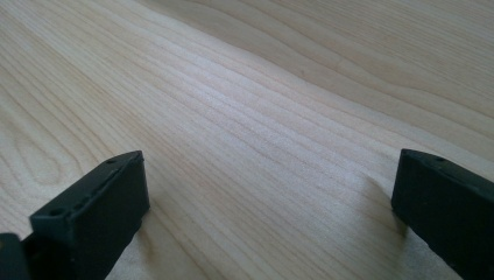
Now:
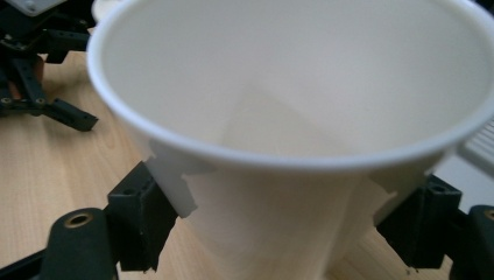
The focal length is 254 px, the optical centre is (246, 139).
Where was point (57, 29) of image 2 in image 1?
out of view
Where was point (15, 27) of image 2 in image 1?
out of view
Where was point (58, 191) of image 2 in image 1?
out of view
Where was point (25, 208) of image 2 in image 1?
out of view
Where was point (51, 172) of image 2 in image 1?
out of view
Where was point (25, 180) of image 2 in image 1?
out of view
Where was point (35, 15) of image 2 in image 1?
out of view
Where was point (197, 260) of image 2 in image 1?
out of view
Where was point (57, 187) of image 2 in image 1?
out of view
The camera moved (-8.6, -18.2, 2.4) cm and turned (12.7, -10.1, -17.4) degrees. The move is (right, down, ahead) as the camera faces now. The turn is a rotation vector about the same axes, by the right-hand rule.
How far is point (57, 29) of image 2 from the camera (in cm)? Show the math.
In image 1: out of view, so can't triangulate
Depth: about 25.6 cm
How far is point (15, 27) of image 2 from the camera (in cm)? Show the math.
In image 1: out of view, so can't triangulate
Depth: about 22.4 cm
